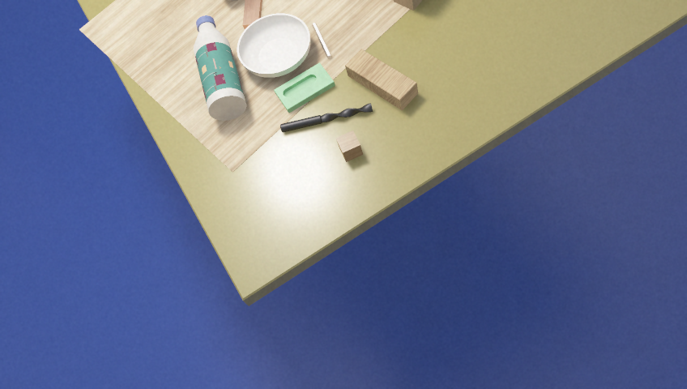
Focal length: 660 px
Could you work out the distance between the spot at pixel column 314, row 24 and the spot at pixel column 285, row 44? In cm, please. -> 5.7 cm
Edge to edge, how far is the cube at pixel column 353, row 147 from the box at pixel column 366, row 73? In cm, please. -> 7.7 cm
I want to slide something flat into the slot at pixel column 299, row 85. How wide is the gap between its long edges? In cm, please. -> 1.7 cm
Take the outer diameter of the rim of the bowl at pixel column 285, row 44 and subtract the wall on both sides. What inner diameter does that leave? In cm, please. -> 11.1 cm
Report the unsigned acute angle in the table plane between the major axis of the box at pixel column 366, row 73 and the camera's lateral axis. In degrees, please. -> 42 deg
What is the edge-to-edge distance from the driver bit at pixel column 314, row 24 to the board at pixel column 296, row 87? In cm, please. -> 1.6 cm
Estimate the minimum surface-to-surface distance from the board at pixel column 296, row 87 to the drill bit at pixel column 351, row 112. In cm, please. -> 2.1 cm
